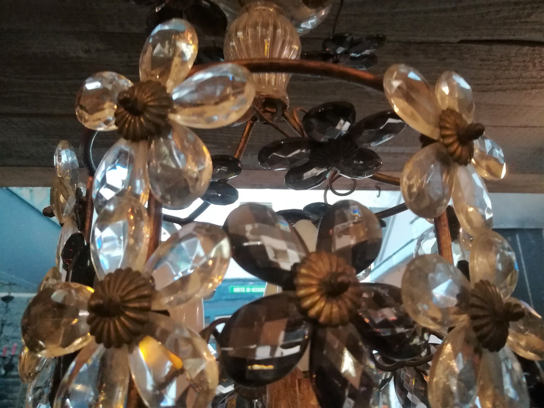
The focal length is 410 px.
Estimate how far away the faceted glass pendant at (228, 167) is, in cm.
51.5
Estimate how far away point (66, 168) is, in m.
0.44
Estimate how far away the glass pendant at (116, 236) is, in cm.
25.7
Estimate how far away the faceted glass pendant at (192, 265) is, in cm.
24.0
